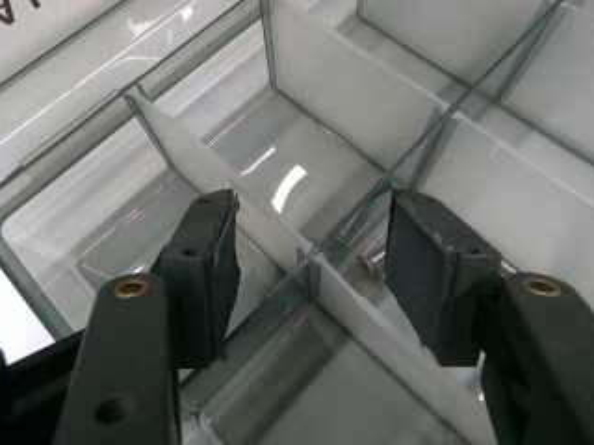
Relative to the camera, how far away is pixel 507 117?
14.3cm

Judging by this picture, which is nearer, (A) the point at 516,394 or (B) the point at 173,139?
(A) the point at 516,394

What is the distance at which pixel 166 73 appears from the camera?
0.108 m

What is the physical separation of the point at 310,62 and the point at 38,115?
0.352 feet

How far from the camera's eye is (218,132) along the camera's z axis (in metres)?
0.144

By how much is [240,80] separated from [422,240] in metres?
0.106

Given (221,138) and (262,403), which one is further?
(221,138)

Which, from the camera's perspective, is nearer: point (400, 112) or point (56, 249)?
point (400, 112)

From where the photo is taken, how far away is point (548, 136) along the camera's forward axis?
14.0cm

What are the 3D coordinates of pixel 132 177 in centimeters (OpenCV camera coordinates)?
(-5.7, -1.6, 13.8)

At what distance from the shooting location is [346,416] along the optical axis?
10.8 cm

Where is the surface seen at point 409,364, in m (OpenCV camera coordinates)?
(0.026, 0.033, 0.094)

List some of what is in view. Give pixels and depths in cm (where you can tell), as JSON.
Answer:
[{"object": "thin white divider wall", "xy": [264, 223]}, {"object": "small silver screw", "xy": [372, 262], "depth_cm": 12.3}]

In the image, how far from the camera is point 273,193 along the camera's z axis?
134mm

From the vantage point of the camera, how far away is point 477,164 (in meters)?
0.101

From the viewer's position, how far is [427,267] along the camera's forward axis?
74 mm

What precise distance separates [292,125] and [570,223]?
0.089 metres

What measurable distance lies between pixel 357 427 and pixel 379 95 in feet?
0.293
